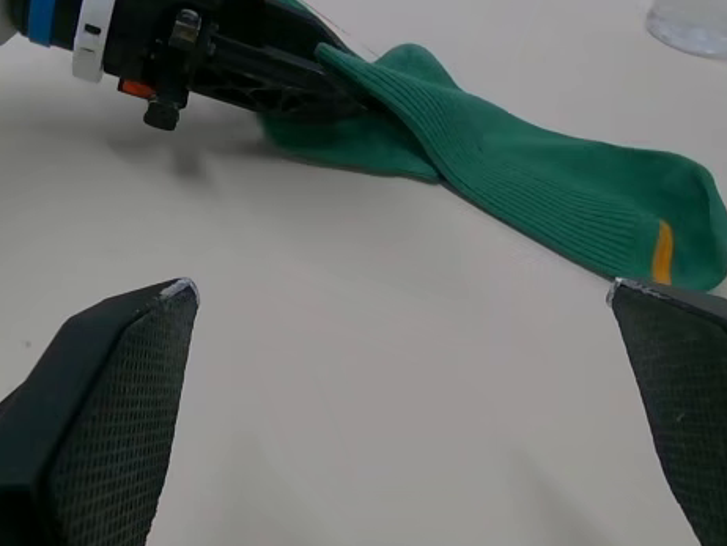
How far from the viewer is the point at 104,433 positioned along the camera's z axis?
0.219 ft

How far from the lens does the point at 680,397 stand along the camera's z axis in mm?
84

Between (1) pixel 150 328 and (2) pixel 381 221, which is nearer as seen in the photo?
(1) pixel 150 328

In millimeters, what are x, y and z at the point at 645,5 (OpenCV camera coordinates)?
(229, -216, 483)

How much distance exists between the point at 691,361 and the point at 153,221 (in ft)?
0.651

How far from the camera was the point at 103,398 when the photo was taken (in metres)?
0.066

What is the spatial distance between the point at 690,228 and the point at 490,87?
0.450ft

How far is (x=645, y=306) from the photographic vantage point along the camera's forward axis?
93 mm

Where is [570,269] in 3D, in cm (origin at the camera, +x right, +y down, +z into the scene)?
(8.5, -0.1, 25.4)

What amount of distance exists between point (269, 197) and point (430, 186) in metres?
0.073

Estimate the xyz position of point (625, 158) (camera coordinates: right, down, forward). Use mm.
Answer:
(127, -56, 295)

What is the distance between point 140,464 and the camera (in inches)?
3.06

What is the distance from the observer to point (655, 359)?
0.297ft

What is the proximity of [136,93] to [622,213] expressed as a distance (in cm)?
21.2

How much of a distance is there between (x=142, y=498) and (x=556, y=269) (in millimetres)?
206

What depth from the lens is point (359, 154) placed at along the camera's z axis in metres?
0.277

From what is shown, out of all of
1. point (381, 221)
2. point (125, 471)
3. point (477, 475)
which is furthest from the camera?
point (381, 221)

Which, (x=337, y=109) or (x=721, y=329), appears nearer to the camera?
(x=721, y=329)

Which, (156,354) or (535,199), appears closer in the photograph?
(156,354)

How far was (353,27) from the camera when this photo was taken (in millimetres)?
372

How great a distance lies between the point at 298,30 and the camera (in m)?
0.254

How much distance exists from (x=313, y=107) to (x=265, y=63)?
0.108 feet

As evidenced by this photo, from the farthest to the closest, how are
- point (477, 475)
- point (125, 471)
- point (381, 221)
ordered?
point (381, 221) > point (477, 475) > point (125, 471)
